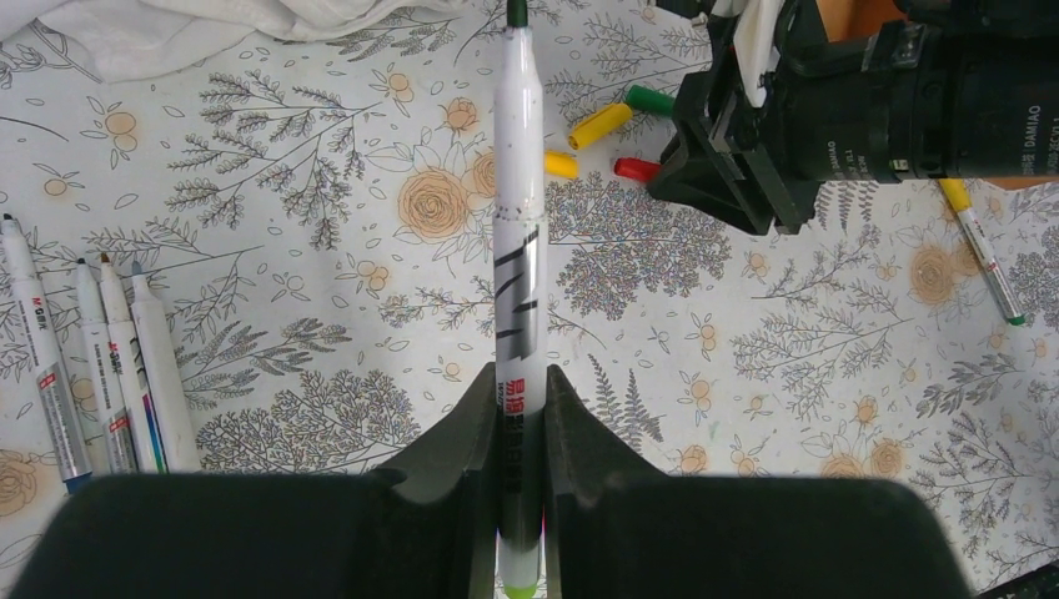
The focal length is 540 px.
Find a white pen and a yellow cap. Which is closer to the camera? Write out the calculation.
White pen: at (28, 290), depth ≈ 24.7 cm
Yellow cap: at (612, 115), depth ≈ 32.4 cm
Comparison: 24.7 < 32.4
Answer: white pen
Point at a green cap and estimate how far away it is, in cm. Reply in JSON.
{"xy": [648, 100], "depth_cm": 33.2}
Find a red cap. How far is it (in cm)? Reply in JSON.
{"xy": [637, 169], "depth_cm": 32.9}
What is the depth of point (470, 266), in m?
0.305
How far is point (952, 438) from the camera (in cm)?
39.0
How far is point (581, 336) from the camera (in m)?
0.320
